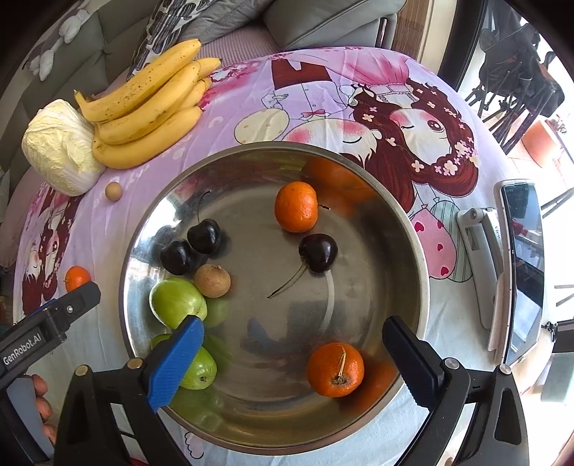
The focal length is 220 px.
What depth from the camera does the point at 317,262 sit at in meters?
0.15

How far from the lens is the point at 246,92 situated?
237 mm

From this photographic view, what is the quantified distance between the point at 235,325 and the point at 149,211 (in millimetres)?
122

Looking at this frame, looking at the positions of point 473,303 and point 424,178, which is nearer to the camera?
point 473,303

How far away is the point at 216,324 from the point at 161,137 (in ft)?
0.76

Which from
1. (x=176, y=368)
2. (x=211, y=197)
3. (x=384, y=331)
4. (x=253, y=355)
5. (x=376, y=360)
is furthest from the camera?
(x=211, y=197)

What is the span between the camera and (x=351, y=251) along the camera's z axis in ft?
0.53

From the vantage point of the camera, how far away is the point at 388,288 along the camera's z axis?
5.69 inches

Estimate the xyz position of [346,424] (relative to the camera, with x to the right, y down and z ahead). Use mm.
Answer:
(34, 107, 103)

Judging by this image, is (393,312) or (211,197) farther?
(211,197)

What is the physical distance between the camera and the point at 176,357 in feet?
0.25

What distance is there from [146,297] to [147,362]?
0.12 meters

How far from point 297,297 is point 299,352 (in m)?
0.04

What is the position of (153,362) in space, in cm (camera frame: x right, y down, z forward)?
(-5.3, 4.2, 6.5)

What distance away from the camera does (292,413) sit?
0.419 ft

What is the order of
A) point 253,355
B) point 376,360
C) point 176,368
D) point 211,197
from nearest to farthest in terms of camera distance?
point 176,368
point 376,360
point 253,355
point 211,197

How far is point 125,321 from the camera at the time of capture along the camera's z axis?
135 millimetres

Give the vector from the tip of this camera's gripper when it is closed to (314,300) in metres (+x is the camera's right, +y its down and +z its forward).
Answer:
(0.016, -0.002, 0.027)

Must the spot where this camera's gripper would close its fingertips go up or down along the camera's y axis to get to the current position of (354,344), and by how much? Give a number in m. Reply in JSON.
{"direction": "down", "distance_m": 0.028}

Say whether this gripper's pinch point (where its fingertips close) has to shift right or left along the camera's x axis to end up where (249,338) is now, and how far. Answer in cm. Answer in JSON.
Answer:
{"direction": "left", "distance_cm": 3.2}

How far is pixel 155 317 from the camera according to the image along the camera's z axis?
0.16 metres

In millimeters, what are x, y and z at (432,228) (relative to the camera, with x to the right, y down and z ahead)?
(119, -21, 158)

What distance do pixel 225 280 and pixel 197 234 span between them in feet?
0.14

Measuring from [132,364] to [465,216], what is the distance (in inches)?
9.99

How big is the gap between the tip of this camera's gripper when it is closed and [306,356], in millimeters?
42

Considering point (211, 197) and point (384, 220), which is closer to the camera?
point (384, 220)

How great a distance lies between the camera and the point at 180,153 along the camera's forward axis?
0.21 metres
